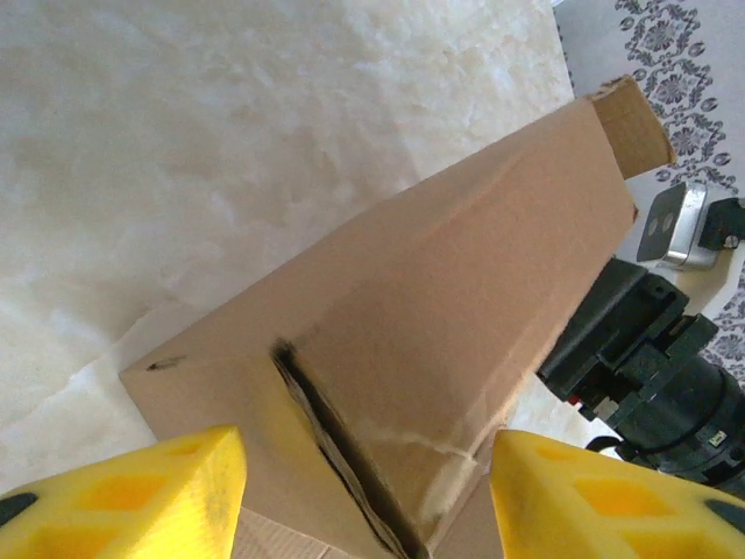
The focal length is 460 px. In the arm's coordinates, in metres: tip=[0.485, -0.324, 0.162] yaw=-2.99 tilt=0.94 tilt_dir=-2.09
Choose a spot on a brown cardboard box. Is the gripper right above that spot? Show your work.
Brown cardboard box: pixel (417, 317)
Spot straight below the gripper: (368, 450)
Gap right in the picture ≈ 0.003 m
Gap up in the picture ≈ 0.027 m
Picture right, in the arm's axes = (cos(yaw), sin(yaw)) = (cos(-2.99), sin(-2.99)) = (-0.989, -0.151)
Picture up, in the arm's axes = (-sin(yaw), cos(yaw)) = (0.151, -0.989)
Move = gap right × picture right + gap up × picture up = 0.003 × (-0.989, -0.151) + 0.027 × (0.151, -0.989) = (0.001, -0.027) m
New position = tip + move = (0.485, -0.324) + (0.001, -0.027) = (0.486, -0.351) m
Distance to move = √(0.001² + (-0.027)²) = 0.027 m
Lined up (within 0.02 m)? 0.027 ≥ 0.02, so no
